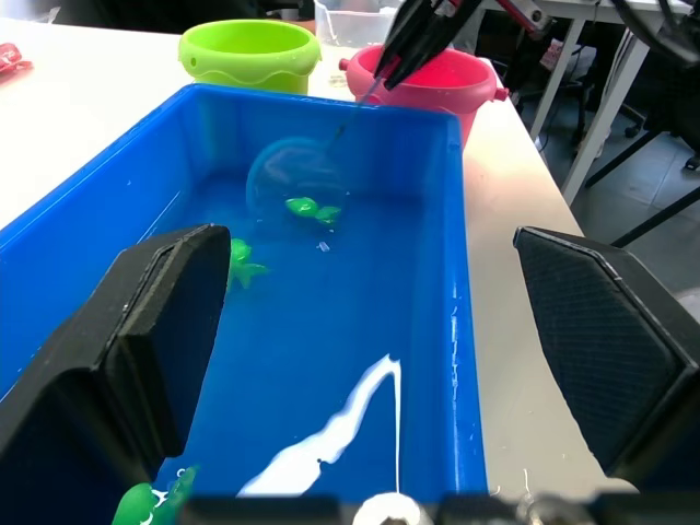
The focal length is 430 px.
### For this image, is the spot at x=159, y=434 less than 4.2 in away from the camera? Reply YES or NO.
YES

### Which one is deeper in the image, the spot at x=362, y=396 or the spot at x=492, y=221?
the spot at x=492, y=221

### What's the range from the camera to the spot at x=549, y=324, in inches?
3.4 in

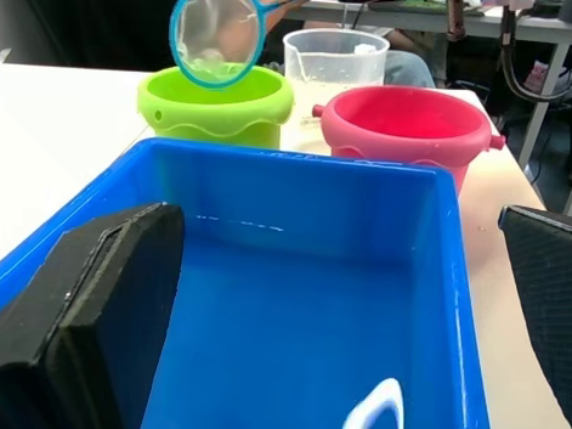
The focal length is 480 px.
### For this image, is the spot at x=528, y=212 less than 6 in away from the camera? Reply YES or NO.
YES

### Which one is deeper in the image, the spot at x=137, y=387 or the spot at x=272, y=83?
the spot at x=272, y=83

### What's the range from the camera to the spot at x=181, y=106, in inches?
12.6 in

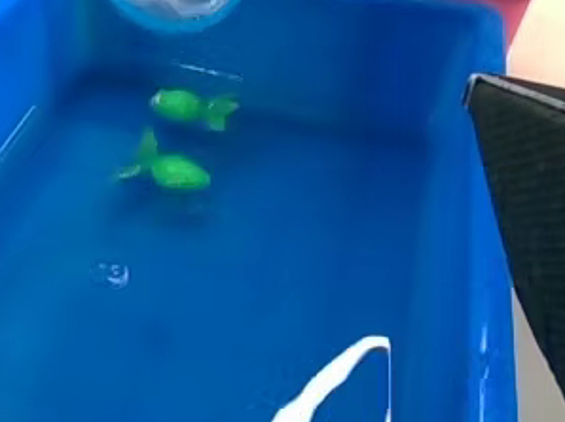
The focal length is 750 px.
### For this image, is the spot at x=546, y=303 less than 4 in away from the camera? Reply YES or NO.
YES

### Which one is deeper in the image, the spot at x=258, y=385 or the spot at x=376, y=195?
the spot at x=376, y=195

### What's the range from the camera to the spot at x=376, y=228, in inches?
11.3 in

